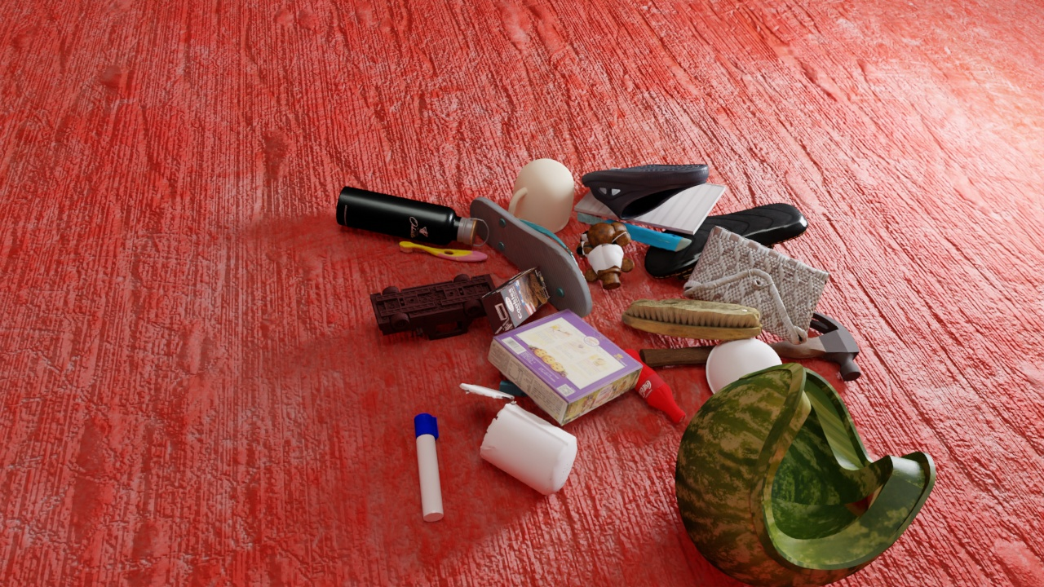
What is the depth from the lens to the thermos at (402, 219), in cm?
115.2
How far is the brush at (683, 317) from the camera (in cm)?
105.5
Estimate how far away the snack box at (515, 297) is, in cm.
102.9
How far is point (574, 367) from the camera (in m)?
0.95
